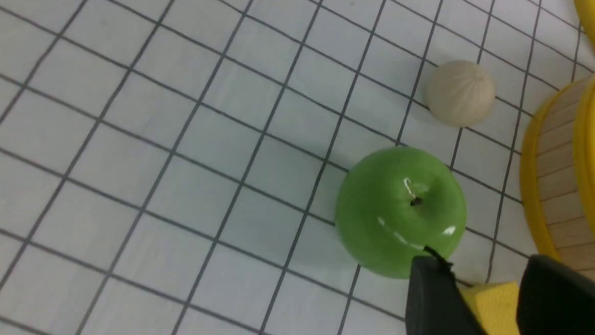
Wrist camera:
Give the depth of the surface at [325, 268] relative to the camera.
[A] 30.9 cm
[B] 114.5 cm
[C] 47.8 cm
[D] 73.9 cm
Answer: A
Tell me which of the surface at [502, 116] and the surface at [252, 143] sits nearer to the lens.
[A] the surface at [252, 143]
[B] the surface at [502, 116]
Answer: A
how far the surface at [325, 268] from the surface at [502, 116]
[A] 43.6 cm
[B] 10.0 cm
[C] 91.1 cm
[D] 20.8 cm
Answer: D
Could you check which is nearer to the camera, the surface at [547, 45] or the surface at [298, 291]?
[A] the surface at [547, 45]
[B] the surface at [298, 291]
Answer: B
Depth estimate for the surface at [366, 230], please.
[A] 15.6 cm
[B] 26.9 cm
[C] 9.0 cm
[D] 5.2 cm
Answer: B
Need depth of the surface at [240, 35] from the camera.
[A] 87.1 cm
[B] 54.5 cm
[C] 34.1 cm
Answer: C
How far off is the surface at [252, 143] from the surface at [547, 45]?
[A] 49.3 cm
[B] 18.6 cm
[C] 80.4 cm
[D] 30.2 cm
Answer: D
